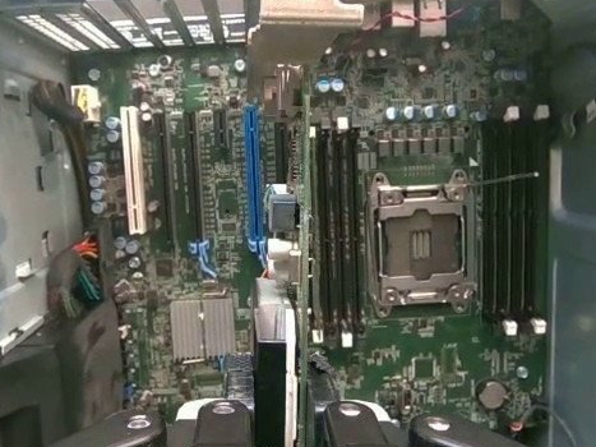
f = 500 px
**Now find how far the green motherboard at (x=421, y=362) is from the thin flat gpu at (x=276, y=348). Use inches. Format: JSON**
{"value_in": 10.9}

**Say the depth of the thin flat gpu at (x=276, y=348). Use inches. Format: JSON**
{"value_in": 5.0}

**depth from camera for the green motherboard at (x=421, y=362)
Use inches. Format: JSON**
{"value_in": 14.8}

**What depth does the camera see the spot at (x=471, y=160) at (inches)? Format: JSON**
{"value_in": 14.2}

